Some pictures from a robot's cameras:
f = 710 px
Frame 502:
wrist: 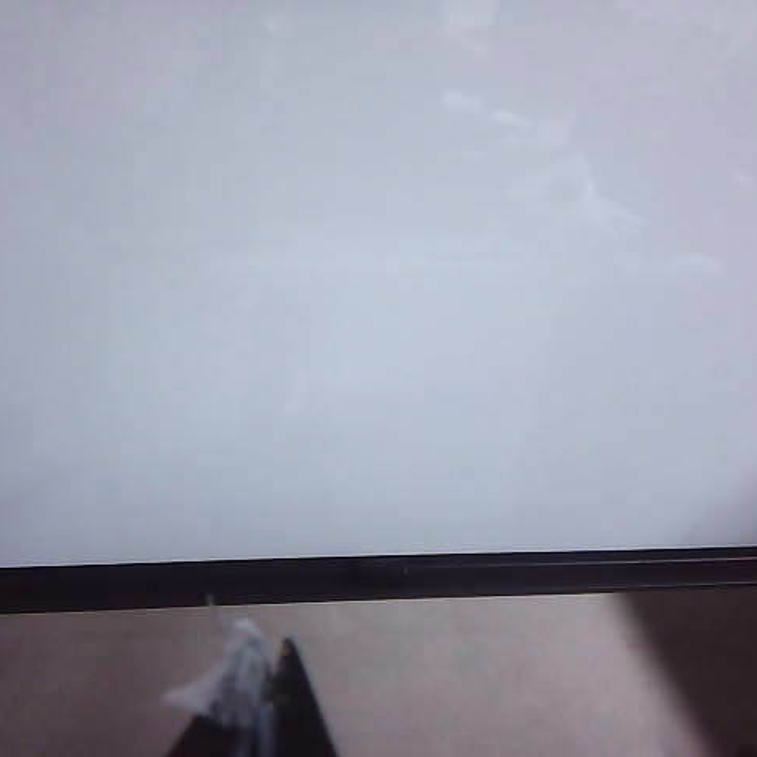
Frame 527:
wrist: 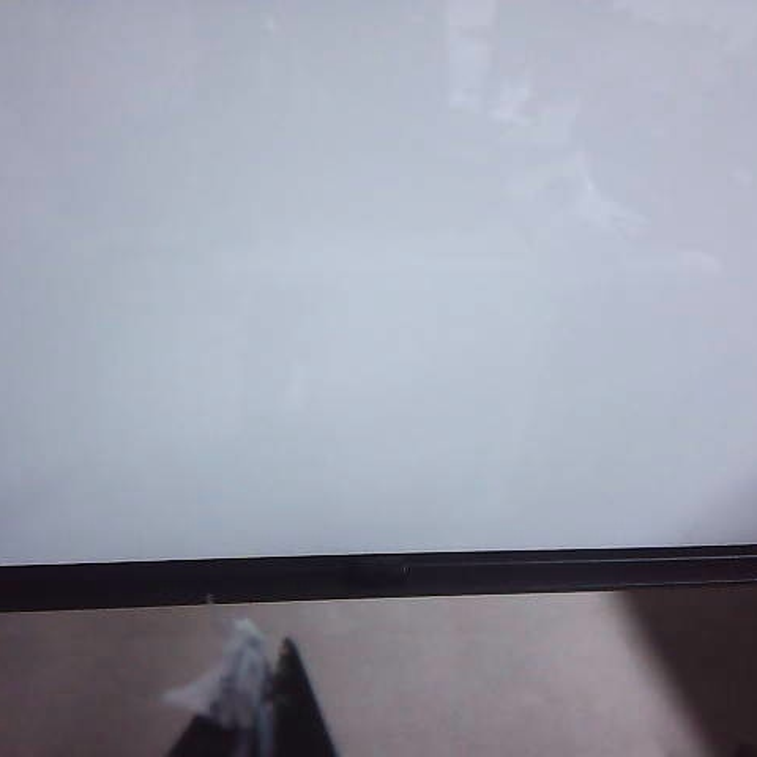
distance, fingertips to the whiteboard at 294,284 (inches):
12.2
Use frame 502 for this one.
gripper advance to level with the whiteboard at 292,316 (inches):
11.9
